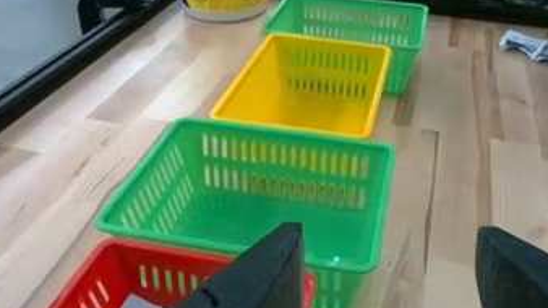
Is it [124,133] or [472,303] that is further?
[124,133]

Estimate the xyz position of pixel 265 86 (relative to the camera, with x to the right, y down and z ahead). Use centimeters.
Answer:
(-0.6, -5.8, 46.2)

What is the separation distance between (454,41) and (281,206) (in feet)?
1.161

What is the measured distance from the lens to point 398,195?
0.387 m

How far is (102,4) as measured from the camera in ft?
2.122

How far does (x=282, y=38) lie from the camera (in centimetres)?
48.1

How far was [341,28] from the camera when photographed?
57.9 centimetres

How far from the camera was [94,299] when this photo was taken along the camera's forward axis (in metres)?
0.271

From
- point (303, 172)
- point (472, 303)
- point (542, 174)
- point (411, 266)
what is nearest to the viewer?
point (472, 303)

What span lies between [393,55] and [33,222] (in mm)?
318

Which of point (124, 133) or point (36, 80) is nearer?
point (124, 133)

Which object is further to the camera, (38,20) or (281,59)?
(38,20)

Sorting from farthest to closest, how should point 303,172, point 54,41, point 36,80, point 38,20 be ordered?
point 38,20 > point 54,41 > point 36,80 > point 303,172

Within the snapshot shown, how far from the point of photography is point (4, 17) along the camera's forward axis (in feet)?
9.877

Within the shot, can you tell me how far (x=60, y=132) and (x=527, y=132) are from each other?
1.331ft

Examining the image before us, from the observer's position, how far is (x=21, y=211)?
0.392 m

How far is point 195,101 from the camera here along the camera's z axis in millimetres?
506

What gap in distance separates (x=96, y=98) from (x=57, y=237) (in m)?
0.183

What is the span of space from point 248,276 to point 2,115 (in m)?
0.457

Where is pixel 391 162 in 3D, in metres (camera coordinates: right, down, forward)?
(0.074, 0.006, 0.323)

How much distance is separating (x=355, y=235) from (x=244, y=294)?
285mm

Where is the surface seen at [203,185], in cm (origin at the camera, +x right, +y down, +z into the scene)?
(-4.9, 2.3, 38.8)

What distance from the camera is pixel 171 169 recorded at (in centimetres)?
35.8
